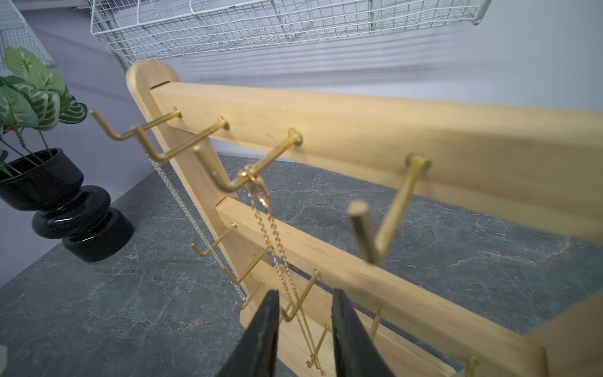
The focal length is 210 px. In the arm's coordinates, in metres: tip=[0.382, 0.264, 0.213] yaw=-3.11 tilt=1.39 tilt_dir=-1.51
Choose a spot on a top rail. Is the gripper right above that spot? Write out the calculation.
Top rail: pixel (359, 130)
Spot straight below the gripper: below the picture
Offset right in the picture ~ 0.027 m
Offset up in the picture ~ 0.011 m
Picture right, in the arm's axes = (cos(yaw), sin(yaw)) = (cos(-3.11), sin(-3.11)) = (-1.000, -0.032)
Picture up, in the arm's axes = (-sin(yaw), cos(yaw)) = (0.032, -1.000)
Move = offset right * picture right + offset up * picture up = 0.027 * (-1.000, -0.032) + 0.011 * (0.032, -1.000) = (-0.027, -0.012) m
Goal = tip + move = (0.382, 0.264) + (-0.027, -0.012) = (0.355, 0.252) m
Length of the move = sqrt((-0.027)**2 + (-0.012)**2) = 0.030 m
Lined up (within 0.02 m)? 0.030 >= 0.02, so no
